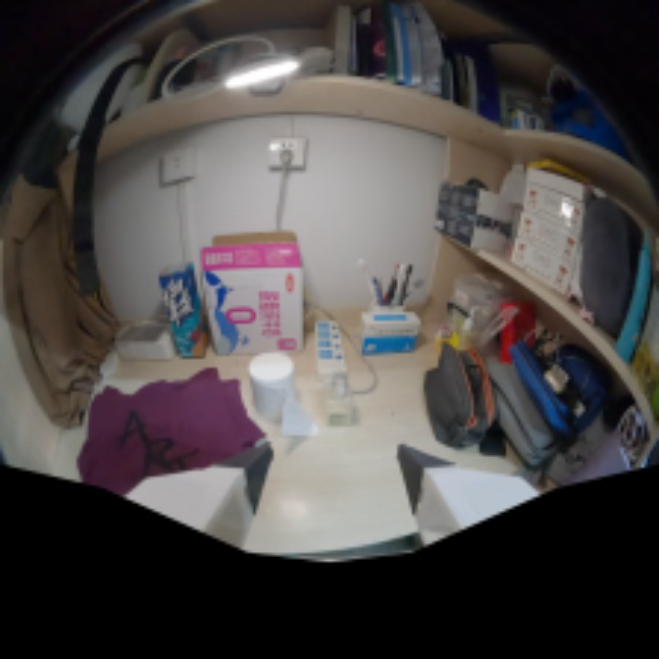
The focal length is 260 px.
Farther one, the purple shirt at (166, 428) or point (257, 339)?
Point (257, 339)
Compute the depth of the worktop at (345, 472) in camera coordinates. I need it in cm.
Roughly 37.8 centimeters
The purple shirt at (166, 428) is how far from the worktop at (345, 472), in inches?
Roughly 13.6 inches
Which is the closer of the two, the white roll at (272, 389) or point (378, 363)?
The white roll at (272, 389)
